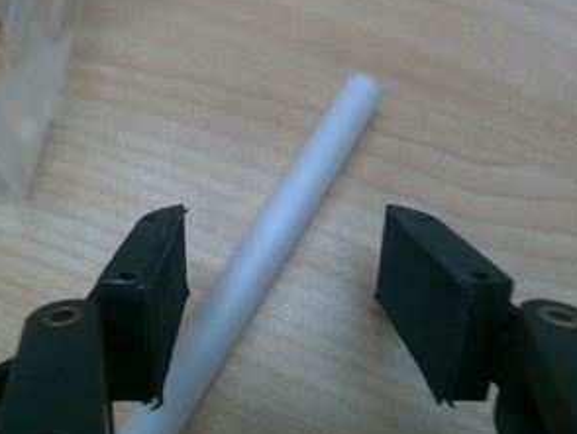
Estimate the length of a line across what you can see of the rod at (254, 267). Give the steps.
True size ≈ 1.2 cm
Edge pixels: (234, 255), (273, 278)
Size in the image = √((273 - 234)² + (278 - 255)²) = 45 px
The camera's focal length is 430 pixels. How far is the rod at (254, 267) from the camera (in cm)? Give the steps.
Depth = focal length · true size / size in the image = 430 · 1.2 / 45 = 11.5 cm
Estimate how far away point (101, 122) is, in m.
0.141
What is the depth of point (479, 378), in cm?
7.2
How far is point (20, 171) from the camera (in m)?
0.128
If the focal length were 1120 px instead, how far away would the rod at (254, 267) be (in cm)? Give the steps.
Depth = focal length · true size / size in the image = 1120 · 1.2 / 45 = 29.9 cm
